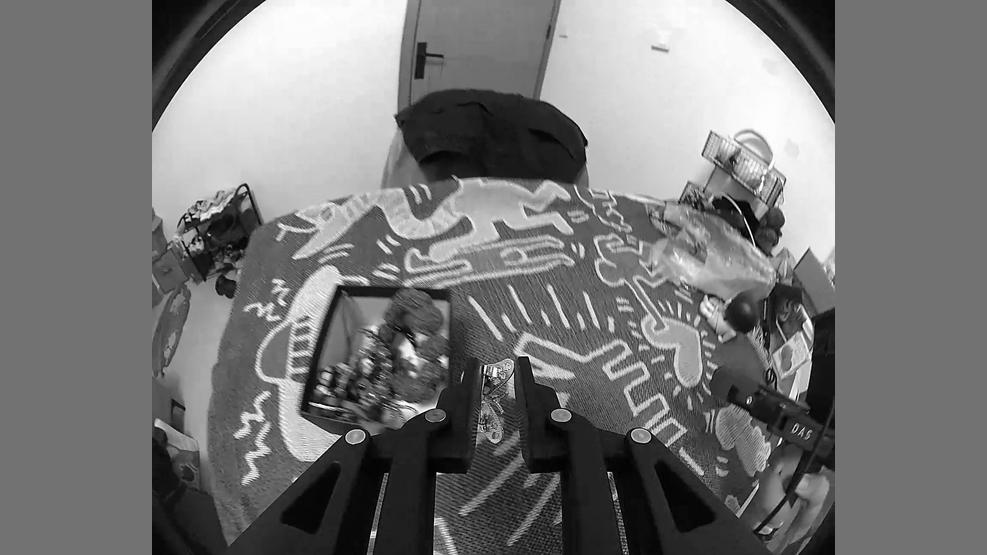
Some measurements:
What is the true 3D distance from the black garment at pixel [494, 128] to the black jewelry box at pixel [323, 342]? Straight-line distance, the black garment at pixel [494, 128] to the black jewelry box at pixel [323, 342]: 0.578m.
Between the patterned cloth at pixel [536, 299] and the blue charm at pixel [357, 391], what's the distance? The real-world distance between the patterned cloth at pixel [536, 299] and the blue charm at pixel [357, 391] is approximately 0.210m.
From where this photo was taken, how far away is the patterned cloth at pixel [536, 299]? From where the picture was taken, the patterned cloth at pixel [536, 299] is about 0.299m away.
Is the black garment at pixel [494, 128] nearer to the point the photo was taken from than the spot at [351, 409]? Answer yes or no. no
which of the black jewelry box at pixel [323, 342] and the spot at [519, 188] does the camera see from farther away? Of the black jewelry box at pixel [323, 342] and the spot at [519, 188], the camera is farther from the spot at [519, 188].
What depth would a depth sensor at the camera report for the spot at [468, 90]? Along the camera's viewing axis, the spot at [468, 90] is 0.518m out.
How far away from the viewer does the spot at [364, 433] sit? The spot at [364, 433] lies at roughly 0.067m from the camera.
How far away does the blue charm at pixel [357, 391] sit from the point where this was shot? The blue charm at pixel [357, 391] has a depth from the camera of 0.175m.
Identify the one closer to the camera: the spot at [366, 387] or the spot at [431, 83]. Between the spot at [366, 387] and the spot at [431, 83], the one closer to the camera is the spot at [366, 387].
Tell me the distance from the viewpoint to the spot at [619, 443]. The picture puts the spot at [619, 443] at a depth of 0.067m.
